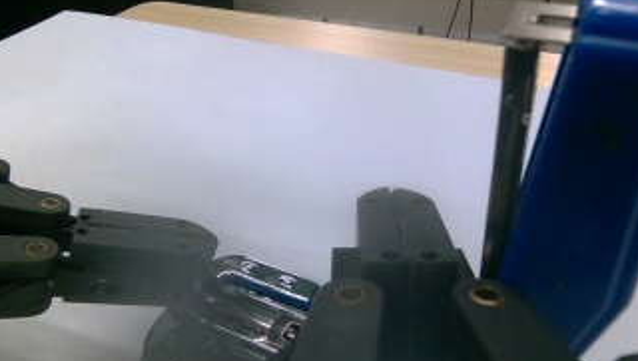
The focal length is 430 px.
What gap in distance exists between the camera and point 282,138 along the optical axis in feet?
0.84

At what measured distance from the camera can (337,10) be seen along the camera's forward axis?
1441 millimetres

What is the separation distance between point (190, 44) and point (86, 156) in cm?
14.6

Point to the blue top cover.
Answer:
(617,146)

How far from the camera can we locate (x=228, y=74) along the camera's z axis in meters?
0.32

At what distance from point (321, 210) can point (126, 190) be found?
105 millimetres

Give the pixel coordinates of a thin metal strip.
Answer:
(513, 128)

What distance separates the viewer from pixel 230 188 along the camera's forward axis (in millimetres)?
228

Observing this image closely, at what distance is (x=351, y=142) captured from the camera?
24.8cm

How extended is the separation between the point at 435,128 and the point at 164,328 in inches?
6.96

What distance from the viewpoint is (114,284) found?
12.9cm

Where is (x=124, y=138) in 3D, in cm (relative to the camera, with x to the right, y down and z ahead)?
(-11.6, -2.5, 27.1)

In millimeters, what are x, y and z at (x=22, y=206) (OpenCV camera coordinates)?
(-82, 7, 127)

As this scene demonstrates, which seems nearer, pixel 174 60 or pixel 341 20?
pixel 174 60

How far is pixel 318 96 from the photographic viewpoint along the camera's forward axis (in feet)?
0.94

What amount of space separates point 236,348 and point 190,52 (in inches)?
11.01

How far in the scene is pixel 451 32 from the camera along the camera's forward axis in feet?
4.30

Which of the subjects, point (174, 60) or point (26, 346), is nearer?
point (26, 346)

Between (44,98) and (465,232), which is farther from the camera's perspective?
(44,98)
